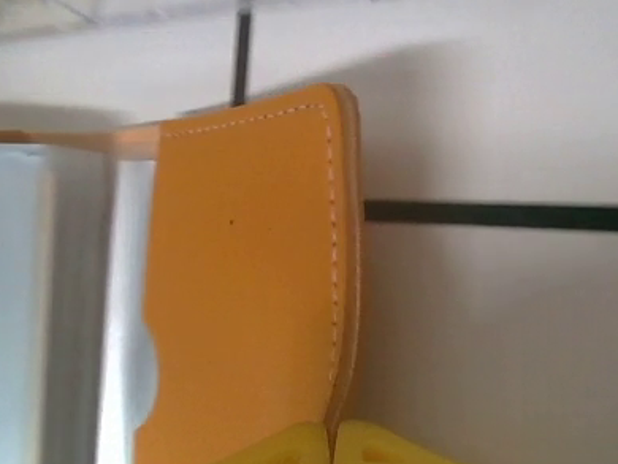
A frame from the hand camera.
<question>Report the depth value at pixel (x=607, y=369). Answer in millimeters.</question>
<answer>86</answer>
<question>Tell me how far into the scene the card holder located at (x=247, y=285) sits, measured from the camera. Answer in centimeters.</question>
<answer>10.6</answer>
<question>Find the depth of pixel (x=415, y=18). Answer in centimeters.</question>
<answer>10.5</answer>
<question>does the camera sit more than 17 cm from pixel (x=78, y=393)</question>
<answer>No</answer>
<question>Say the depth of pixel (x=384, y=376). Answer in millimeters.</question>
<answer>105</answer>
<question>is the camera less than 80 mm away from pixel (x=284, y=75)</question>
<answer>No</answer>
